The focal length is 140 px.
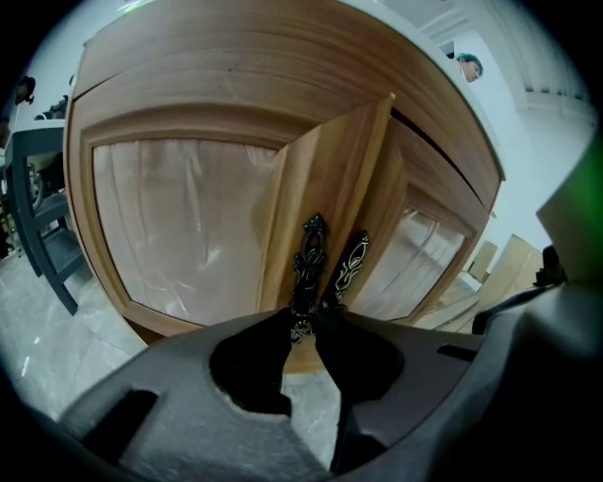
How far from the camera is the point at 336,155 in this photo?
0.09 m

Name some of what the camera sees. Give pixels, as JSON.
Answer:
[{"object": "dark ornate handle", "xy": [308, 252]}]
